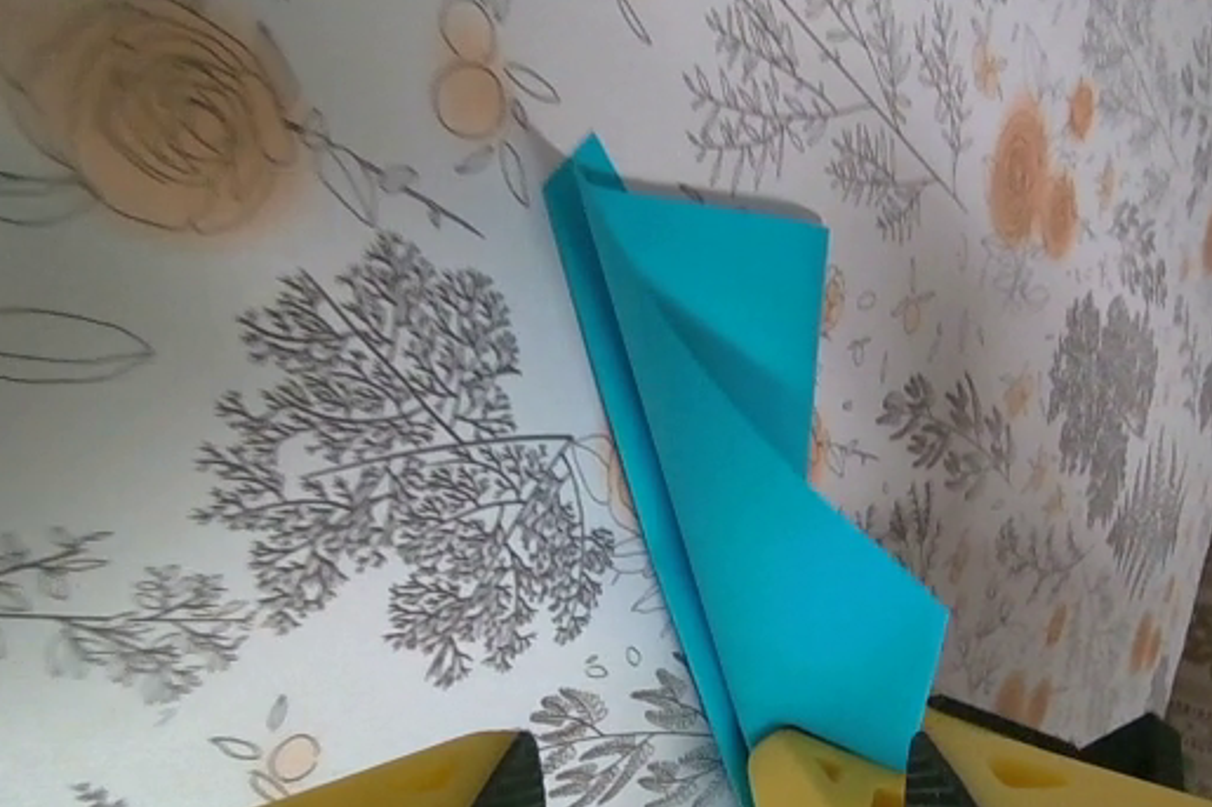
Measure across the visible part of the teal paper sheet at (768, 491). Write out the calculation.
Physical span: about 11.8 cm
Opposite edges: (676, 198), (851, 752)
Span in pixels = sqrt((851 - 676)^2 + (752 - 198)^2) = 581 px
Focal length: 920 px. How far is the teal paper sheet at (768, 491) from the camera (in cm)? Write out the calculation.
Depth = focal length * physical span / span in pixels = 920 * 11.8 / 581 = 18.7 cm
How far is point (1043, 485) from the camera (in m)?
0.366
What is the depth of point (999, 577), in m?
0.347
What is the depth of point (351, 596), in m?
0.139
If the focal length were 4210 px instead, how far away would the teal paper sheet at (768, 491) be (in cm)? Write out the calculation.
Depth = focal length * physical span / span in pixels = 4210 * 11.8 / 581 = 85.5 cm
